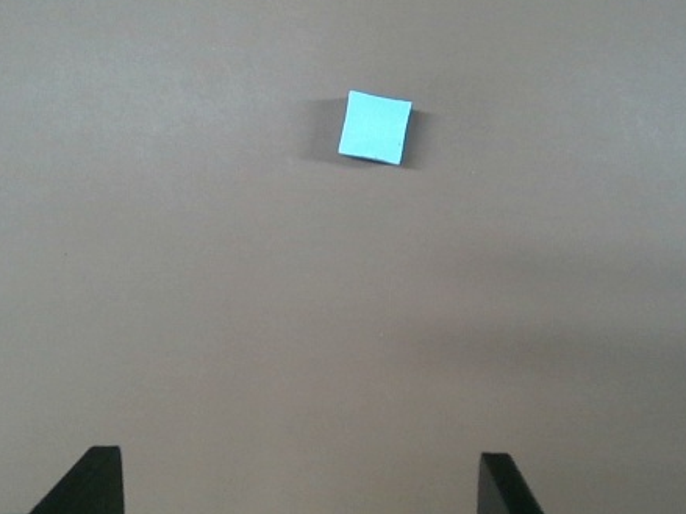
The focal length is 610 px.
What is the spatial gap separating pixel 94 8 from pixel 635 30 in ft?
1.81

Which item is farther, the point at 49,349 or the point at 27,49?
the point at 49,349

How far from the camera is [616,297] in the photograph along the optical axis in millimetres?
649

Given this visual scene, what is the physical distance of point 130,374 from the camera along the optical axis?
671 millimetres

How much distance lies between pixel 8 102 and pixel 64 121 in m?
0.06

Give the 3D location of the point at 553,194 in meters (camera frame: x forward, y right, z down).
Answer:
(0.635, 0.221, -0.065)

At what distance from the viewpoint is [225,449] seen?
681mm

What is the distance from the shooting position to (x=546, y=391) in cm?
66.5

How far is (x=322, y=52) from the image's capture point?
0.62 metres

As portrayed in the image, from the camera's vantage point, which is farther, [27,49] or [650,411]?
[650,411]

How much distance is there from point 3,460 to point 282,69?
0.54 metres

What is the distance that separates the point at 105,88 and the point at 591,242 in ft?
1.76

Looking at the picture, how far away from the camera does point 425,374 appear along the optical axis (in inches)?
26.17

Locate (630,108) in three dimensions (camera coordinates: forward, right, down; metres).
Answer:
(0.622, 0.296, -0.153)

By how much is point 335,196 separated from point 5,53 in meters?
0.38

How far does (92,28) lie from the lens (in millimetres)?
621

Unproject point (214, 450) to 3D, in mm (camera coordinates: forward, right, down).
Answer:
(682, -145, 219)

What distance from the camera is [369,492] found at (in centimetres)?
68.6

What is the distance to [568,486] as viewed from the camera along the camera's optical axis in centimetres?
68.0

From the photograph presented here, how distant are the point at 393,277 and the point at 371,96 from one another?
0.636 ft
